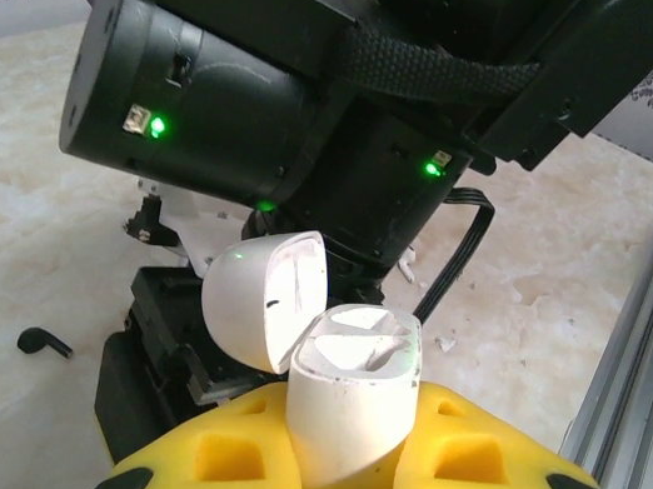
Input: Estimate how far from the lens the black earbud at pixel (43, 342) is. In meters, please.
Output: about 0.311 m
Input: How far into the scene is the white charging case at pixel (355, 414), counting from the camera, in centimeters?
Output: about 6.8 cm
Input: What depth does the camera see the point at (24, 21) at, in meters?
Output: about 0.597 m
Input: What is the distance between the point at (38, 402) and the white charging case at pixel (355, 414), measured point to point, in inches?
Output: about 11.5 in
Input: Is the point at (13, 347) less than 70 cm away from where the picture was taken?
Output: yes
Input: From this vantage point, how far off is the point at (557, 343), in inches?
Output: about 15.2 in
